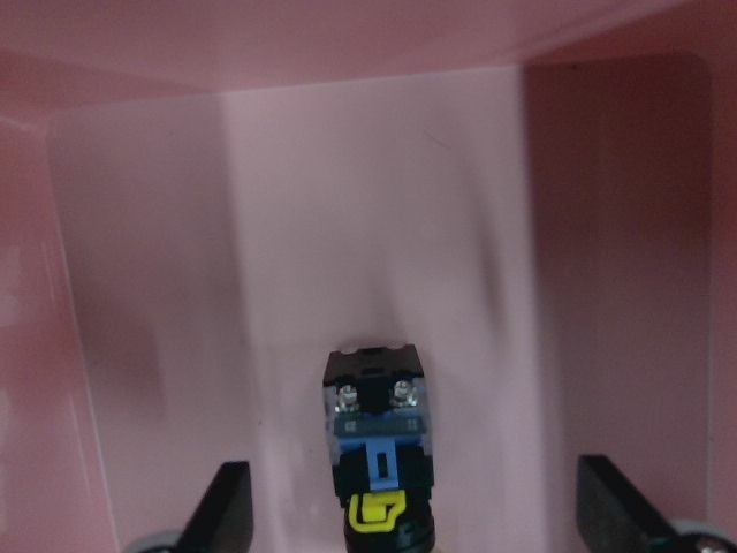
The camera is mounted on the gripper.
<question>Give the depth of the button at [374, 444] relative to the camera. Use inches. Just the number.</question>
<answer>6.0</answer>
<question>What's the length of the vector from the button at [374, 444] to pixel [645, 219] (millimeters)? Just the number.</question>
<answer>116</answer>
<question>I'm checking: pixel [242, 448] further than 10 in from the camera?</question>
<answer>No</answer>
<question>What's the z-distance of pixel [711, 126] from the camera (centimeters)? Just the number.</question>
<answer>17.5</answer>
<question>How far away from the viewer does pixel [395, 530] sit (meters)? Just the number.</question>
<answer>0.157</answer>
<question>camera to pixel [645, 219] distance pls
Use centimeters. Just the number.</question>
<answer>18.0</answer>
